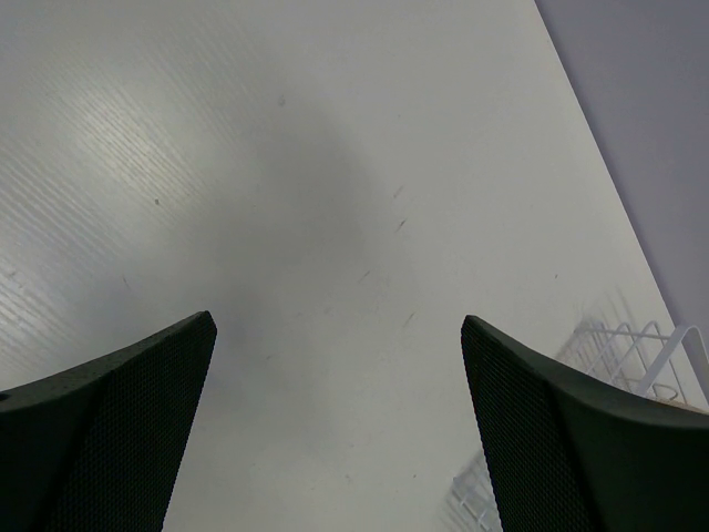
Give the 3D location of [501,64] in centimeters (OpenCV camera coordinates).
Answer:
(14.2, -19.6, 41.3)

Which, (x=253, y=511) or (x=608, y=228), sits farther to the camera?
(x=608, y=228)

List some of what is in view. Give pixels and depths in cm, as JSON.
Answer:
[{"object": "rack", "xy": [626, 345], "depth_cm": 57.3}]

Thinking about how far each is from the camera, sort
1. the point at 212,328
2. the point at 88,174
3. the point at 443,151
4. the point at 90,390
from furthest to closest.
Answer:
the point at 443,151 > the point at 88,174 > the point at 212,328 > the point at 90,390

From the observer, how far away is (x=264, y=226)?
323mm

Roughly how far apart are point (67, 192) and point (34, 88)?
0.060 meters

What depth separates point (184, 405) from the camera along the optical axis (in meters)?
0.125

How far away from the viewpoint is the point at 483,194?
0.420 m

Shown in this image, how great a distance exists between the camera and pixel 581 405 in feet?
0.244

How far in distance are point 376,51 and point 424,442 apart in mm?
357

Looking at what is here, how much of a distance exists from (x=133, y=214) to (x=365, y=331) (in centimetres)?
20.1

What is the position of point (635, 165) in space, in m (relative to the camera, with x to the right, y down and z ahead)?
(0.329, -0.120, 0.500)

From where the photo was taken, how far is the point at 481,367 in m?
0.125

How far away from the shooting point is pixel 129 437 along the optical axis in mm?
95

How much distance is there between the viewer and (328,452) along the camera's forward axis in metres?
0.372

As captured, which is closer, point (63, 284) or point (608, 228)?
point (63, 284)

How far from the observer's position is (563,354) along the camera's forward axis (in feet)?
1.639

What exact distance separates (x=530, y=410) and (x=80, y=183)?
28.2cm
